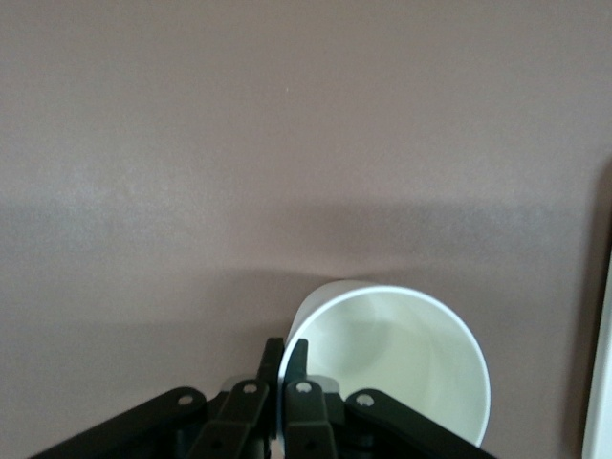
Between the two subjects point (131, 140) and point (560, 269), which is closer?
point (131, 140)

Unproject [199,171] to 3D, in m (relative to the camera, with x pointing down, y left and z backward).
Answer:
(-0.034, 0.060, -0.201)

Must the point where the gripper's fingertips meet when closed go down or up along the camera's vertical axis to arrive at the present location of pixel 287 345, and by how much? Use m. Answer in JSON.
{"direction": "up", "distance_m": 0.019}

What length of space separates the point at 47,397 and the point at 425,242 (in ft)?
0.741

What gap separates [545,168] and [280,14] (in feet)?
0.575

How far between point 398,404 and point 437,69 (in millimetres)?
181

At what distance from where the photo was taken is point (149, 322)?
20.3 cm

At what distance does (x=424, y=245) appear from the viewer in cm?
21.3

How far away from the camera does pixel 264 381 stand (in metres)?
0.125

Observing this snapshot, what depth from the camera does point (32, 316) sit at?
0.198 metres

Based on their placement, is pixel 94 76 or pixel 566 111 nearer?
pixel 94 76

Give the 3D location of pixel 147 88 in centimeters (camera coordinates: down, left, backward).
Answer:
(-7.8, 8.6, -19.7)

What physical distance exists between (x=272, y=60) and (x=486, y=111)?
125mm

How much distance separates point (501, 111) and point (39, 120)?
25.4cm

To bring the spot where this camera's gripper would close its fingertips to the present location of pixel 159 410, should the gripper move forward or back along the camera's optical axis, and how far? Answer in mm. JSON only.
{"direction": "back", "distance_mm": 59}

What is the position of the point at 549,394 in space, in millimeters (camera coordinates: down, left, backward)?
(97, -146, -222)

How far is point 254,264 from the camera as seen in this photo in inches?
8.10

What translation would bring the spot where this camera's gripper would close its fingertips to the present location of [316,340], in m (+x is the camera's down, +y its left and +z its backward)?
(-0.001, -0.015, -0.046)

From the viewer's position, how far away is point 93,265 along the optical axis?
0.199 m

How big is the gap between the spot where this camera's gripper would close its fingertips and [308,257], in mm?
66

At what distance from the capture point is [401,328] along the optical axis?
203 mm

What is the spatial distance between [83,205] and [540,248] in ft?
0.854

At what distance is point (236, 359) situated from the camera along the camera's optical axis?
0.207 meters

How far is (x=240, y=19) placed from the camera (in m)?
0.199
